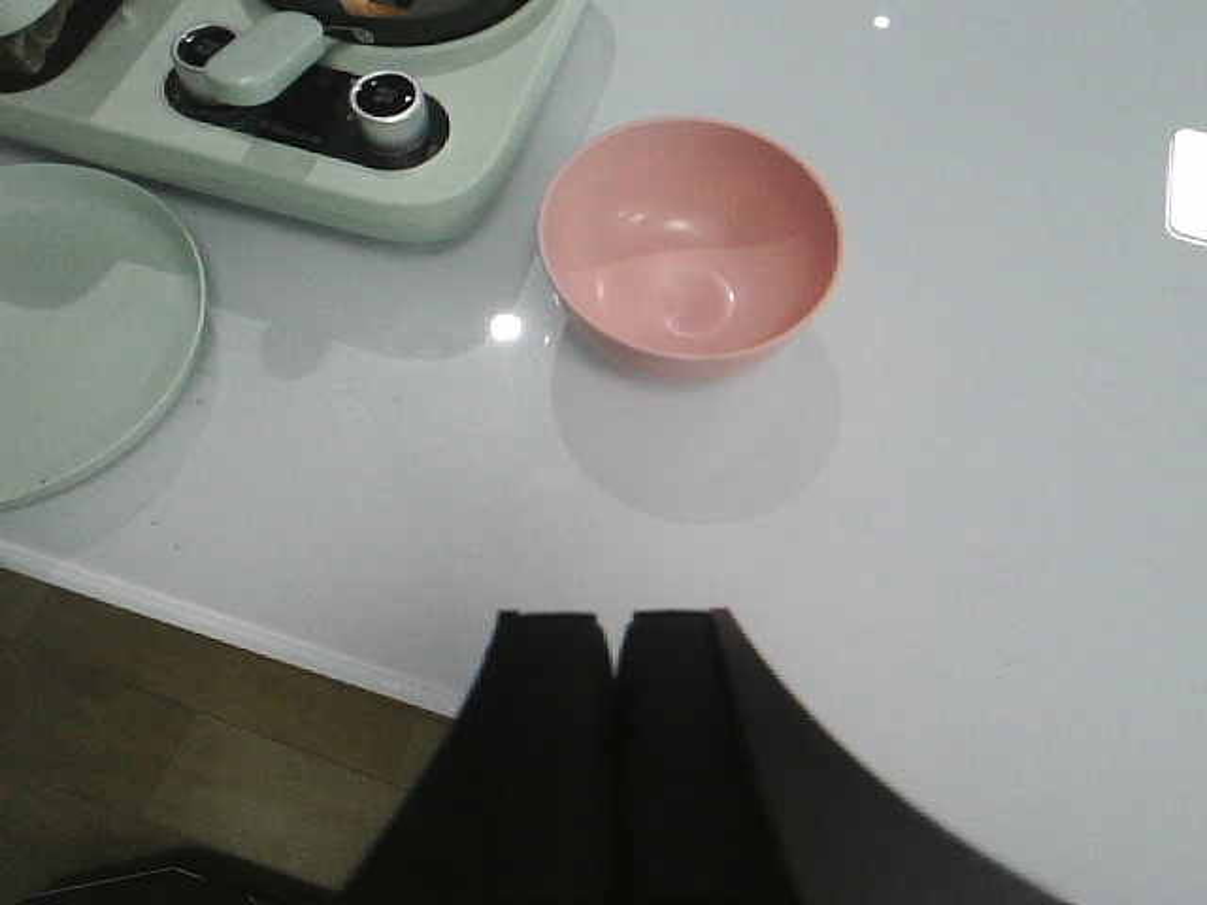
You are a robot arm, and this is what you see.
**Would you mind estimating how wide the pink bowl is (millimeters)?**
Somewhere near 128 mm.

